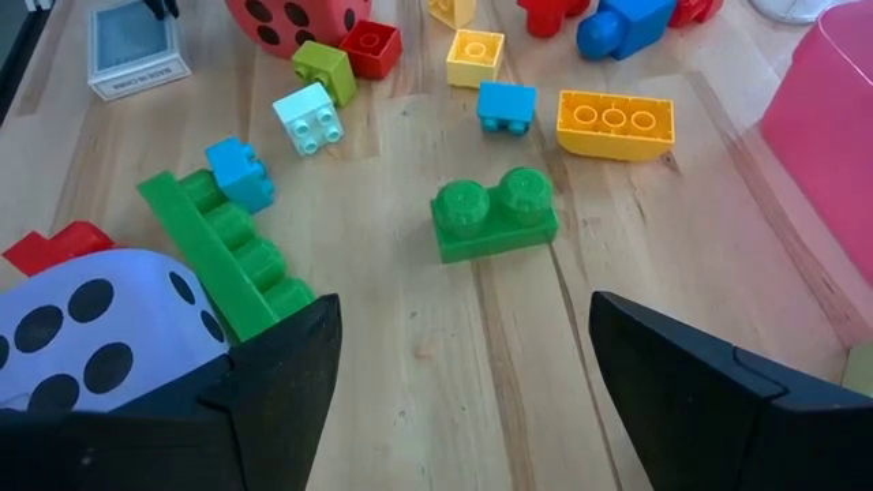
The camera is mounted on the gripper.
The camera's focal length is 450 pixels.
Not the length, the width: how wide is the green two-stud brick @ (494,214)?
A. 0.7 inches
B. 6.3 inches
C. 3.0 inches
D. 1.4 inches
D
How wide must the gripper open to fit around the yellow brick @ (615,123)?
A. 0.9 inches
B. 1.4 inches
B
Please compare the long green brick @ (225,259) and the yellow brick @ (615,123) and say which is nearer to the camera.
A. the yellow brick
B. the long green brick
B
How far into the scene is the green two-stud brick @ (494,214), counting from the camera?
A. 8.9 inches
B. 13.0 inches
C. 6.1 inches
A
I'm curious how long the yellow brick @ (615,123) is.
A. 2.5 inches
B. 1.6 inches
A
